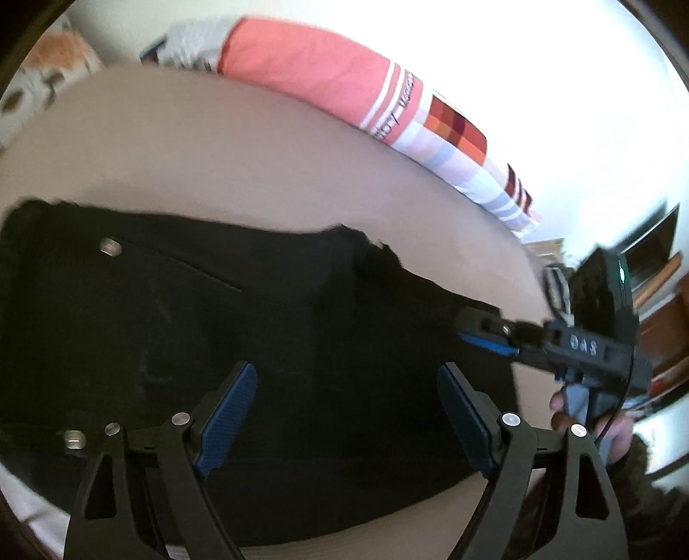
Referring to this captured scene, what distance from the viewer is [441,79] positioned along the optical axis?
405 millimetres

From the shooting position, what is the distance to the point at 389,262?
0.825ft

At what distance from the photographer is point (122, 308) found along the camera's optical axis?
111 millimetres

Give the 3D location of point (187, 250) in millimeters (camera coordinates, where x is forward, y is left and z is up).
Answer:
(156, 107, 28)

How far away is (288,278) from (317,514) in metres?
0.17

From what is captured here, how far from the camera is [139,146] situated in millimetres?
184

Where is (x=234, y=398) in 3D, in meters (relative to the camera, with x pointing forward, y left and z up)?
(0.088, 0.042, -0.040)

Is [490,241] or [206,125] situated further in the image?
[490,241]

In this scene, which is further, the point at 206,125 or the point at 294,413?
the point at 206,125

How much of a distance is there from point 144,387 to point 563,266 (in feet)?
3.97

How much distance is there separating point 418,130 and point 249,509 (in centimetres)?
57.2

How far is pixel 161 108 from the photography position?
220 mm

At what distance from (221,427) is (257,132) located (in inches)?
13.26

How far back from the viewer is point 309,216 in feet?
0.86

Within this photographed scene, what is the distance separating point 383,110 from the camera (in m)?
0.39

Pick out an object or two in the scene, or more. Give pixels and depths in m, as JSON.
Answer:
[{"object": "bed", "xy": [215, 160], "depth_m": 0.231}, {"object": "pink striped pillow", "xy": [327, 73], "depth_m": 0.343}]

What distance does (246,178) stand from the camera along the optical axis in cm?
24.1

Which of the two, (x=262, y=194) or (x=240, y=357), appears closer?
(x=240, y=357)
